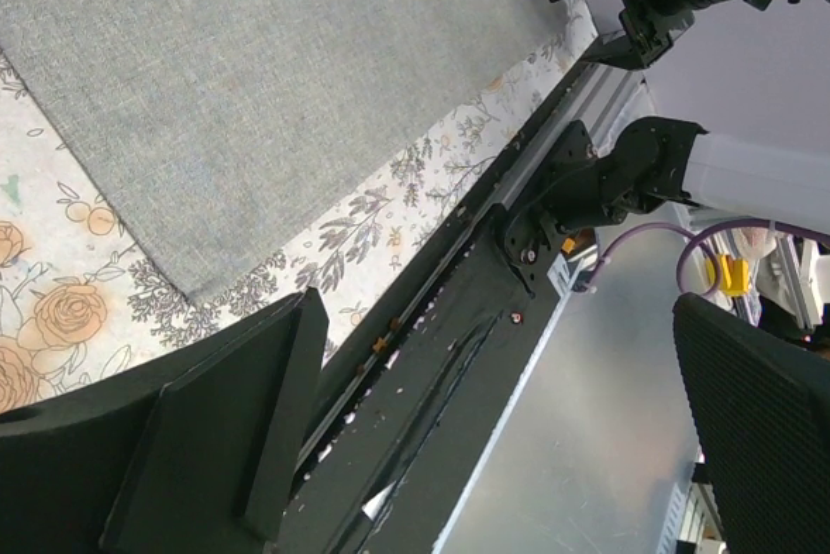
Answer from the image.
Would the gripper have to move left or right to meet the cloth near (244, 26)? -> Left.
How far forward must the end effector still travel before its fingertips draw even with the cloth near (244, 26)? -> 22.4 centimetres.
